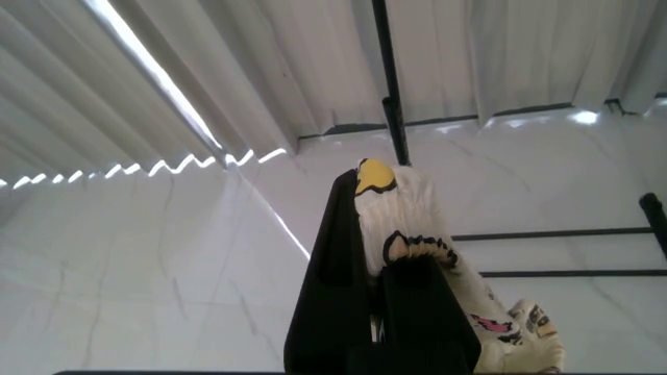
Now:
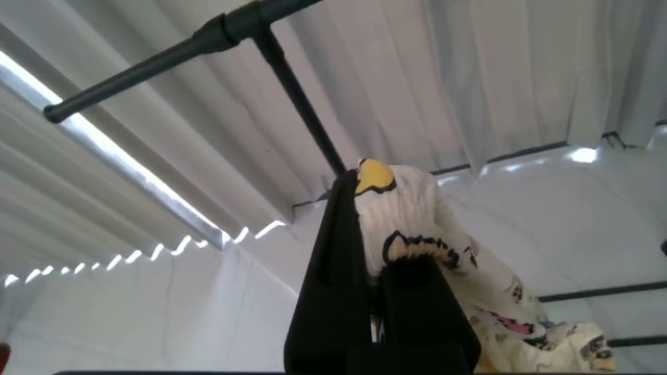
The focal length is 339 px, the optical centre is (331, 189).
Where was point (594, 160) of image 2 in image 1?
[593, 123]
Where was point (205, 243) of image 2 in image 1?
[208, 161]
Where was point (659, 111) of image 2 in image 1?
[660, 84]
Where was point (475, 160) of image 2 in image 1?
[484, 112]
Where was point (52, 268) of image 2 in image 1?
[44, 176]
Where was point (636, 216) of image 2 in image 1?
[622, 174]
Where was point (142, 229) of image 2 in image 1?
[144, 140]
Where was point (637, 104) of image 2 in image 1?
[645, 71]
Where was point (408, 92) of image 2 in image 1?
[433, 31]
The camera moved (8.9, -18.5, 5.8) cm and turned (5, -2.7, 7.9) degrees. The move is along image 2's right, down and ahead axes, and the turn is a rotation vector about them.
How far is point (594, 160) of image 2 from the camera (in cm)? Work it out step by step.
In image 1: (593, 123)
Lens distortion: small
With the camera's turn undone = (593, 123) rotated by (-5, 2.7, -7.9) degrees = (604, 114)
Parallax in y = 114 - 160 = -46 px
Pixels from centre = 114 - 189 = -75 px
Depth = (focal length × move down - pixels from centre × move ahead) / parallax = (339 × (-18.5) - (-75) × 5.8) / (-46) = (-6271.5 - (-435)) / (-46) = -5836.5 / (-46) = 126.9 cm
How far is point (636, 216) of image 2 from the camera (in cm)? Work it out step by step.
In image 1: (622, 174)
Lens distortion: small
With the camera's turn undone = (622, 174) rotated by (-5, 2.7, -7.9) degrees = (646, 161)
Parallax in y = 161 - 216 = -55 px
Pixels from centre = 161 - 189 = -28 px
Depth = (focal length × move down - pixels from centre × move ahead) / parallax = (339 × (-18.5) - (-28) × 5.8) / (-55) = (-6271.5 - (-162.4)) / (-55) = -6109.1 / (-55) = 111.1 cm
